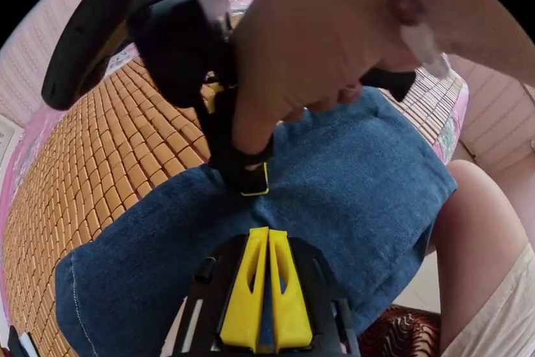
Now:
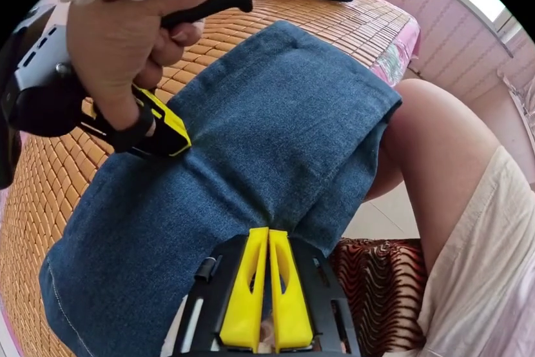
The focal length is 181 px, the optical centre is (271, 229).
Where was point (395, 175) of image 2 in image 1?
[427, 248]
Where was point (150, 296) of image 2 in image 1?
hidden
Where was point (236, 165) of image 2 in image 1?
[311, 235]
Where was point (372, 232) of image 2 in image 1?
hidden
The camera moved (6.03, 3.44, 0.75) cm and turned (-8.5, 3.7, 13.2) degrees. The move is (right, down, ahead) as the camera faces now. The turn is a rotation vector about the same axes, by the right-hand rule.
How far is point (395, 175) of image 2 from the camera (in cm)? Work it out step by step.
In image 1: (427, 248)
Lens distortion: too large to triangulate
Depth ≈ 34.0 cm
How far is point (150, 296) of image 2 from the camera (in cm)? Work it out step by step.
In image 1: hidden, so can't triangulate
Depth ≈ 15.0 cm
